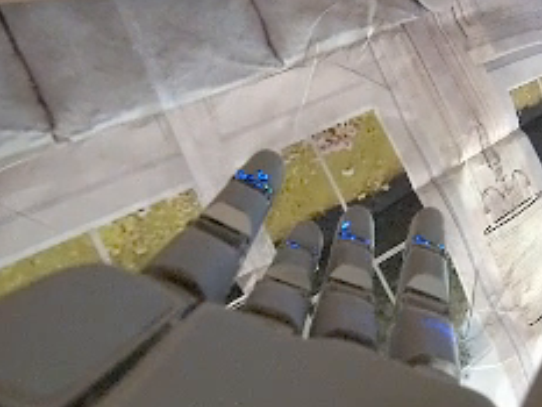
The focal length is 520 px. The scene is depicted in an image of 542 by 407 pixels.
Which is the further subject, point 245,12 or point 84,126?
point 245,12

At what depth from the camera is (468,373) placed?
470 millimetres

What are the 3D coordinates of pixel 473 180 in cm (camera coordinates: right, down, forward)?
(21.7, -2.4, 52.2)

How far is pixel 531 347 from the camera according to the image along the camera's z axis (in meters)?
0.50

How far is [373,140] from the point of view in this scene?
0.51 m

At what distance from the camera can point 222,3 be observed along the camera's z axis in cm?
48.7

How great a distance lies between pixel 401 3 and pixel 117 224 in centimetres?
35.5

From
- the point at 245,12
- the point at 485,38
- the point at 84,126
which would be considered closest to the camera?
the point at 84,126

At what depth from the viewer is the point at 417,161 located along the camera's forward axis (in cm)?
51.1

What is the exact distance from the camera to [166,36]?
0.47m

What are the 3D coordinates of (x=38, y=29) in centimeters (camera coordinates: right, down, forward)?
(-15.7, -11.6, 43.8)

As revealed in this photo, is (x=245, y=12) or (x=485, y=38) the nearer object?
(x=245, y=12)

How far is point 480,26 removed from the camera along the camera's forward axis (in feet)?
1.97

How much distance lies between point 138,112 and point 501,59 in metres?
0.42

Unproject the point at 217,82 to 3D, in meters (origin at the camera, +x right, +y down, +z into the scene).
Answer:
(-0.039, -0.095, 0.476)

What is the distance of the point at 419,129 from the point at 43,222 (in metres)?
0.33

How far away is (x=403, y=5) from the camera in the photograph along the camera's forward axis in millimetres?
557

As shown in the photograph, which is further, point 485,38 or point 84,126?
point 485,38

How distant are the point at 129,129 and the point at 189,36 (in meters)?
0.09

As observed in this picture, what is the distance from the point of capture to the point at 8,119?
42.2 centimetres

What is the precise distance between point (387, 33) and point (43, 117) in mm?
316

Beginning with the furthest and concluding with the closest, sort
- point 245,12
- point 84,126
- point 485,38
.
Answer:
point 485,38, point 245,12, point 84,126

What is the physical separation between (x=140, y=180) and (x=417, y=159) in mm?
254
